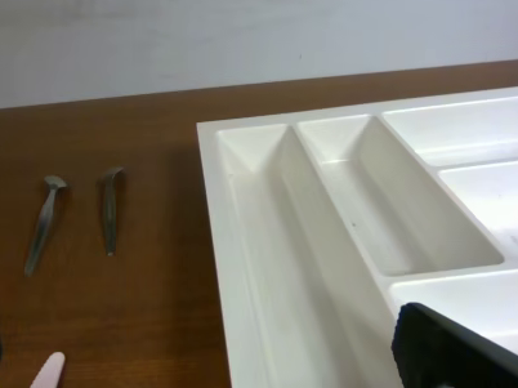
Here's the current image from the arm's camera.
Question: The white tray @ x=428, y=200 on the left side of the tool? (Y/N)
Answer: N.

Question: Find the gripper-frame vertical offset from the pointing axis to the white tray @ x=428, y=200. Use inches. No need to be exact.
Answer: Down by 3in.

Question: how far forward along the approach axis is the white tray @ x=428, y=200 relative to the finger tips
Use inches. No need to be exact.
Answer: About 8in.

